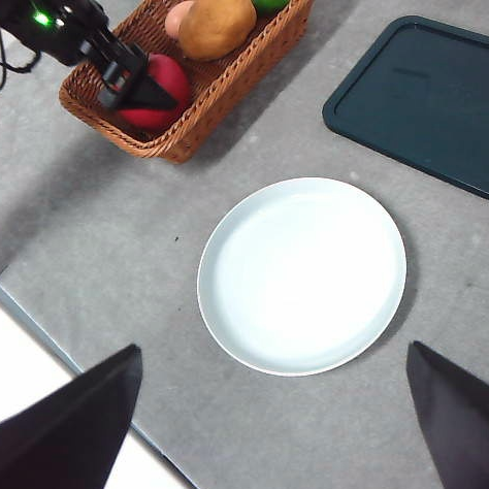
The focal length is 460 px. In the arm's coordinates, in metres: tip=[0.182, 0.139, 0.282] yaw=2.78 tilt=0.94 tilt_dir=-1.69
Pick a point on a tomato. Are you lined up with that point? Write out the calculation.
Tomato: at (165, 87)
Where the gripper would land, going straight down: (383, 463)
Error right in the image ≈ -0.172 m
Error up in the image ≈ 0.348 m
Image right, in the arm's axes = (cos(yaw), sin(yaw)) = (cos(2.78), sin(2.78)) = (-0.935, 0.354)
Image up, in the arm's axes = (-sin(yaw), cos(yaw)) = (-0.354, -0.935)
Move = error right × image right + error up × image up = -0.172 × (-0.935, 0.354) + 0.348 × (-0.354, -0.935) = (0.038, -0.386) m
Target = tip + move = (0.182, 0.139) + (0.038, -0.386) = (0.220, -0.247) m
Distance to move = √(0.038² + (-0.386)²) = 0.388 m
Lined up (within 0.02 m)? 0.388 ≥ 0.02, so no
